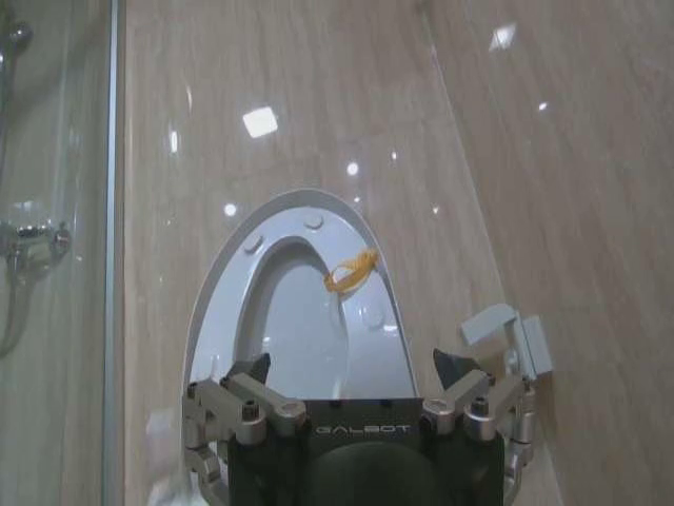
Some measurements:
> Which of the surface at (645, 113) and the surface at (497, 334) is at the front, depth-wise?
the surface at (645, 113)
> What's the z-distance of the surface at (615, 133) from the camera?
36.1 cm
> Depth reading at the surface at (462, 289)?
84.9 cm
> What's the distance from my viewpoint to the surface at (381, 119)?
102.5 cm
